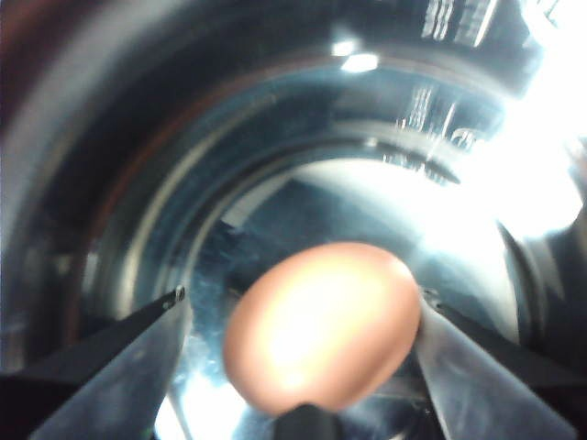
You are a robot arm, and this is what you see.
(1) Does the egg at (322, 325) fit in 21 mm of space side to side? Yes or no?
Solution: No.
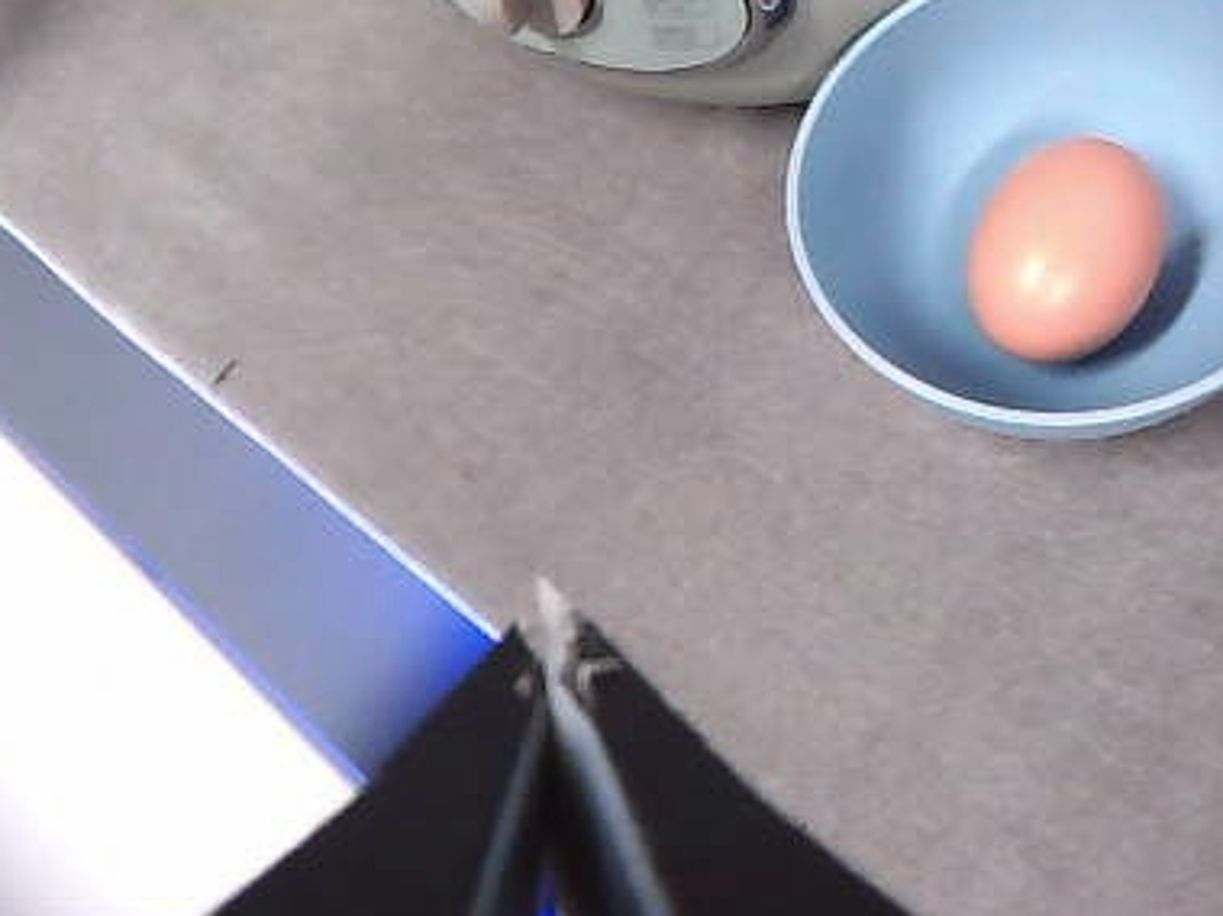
(2) Does the brown egg at (1069, 246) fit in 30 mm of space side to side? Yes or no?
Solution: No.
